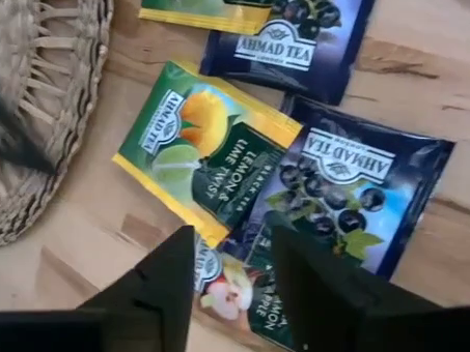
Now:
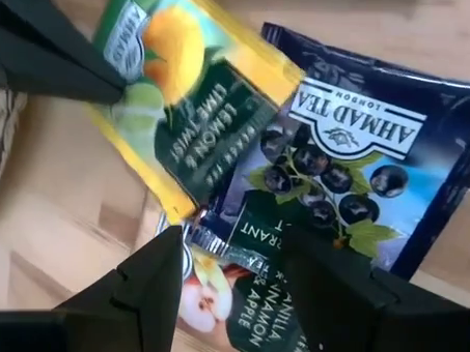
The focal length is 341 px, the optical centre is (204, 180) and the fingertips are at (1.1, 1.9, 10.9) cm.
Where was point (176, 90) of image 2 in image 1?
[208, 146]
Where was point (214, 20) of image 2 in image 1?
[233, 97]
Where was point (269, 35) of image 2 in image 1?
[287, 103]
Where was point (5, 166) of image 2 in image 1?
[54, 194]
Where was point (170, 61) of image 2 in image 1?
[203, 127]
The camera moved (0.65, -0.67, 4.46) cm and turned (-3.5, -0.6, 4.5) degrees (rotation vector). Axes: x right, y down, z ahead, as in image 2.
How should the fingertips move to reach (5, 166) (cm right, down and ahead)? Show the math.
Same point in image 1: (54, 194)
Lens distortion: small
Without the rotation = (54, 194) rotated by (3.5, 0.6, -4.5) degrees = (59, 185)
Shift in x = 59 - 5 = 54 px
Pixels from centre = 59 - 204 = -145 px
Depth = (focal length · move right - pixels from centre · move ahead) / shift = (341 · 0.65 - (-145) · 4.46) / 54 = (221.65 - (-646.7)) / 54 = 868.35 / 54 = 16.1 cm
Right of the camera = (x - centre x) · depth / focal length = (5 - 204) · 16.1 / 341 = -9.4 cm
Down from the camera = (y - centre y) · depth / focal length = (166 - 180) · 16.1 / 341 = -0.7 cm
Offset = (right, down, depth) - fingertips = (-9.4, -0.7, 16.1) - (1.1, 1.9, 10.9) = (-10.5, -2.6, 5.2) cm
If I closed now, would that point be between the fingertips? no
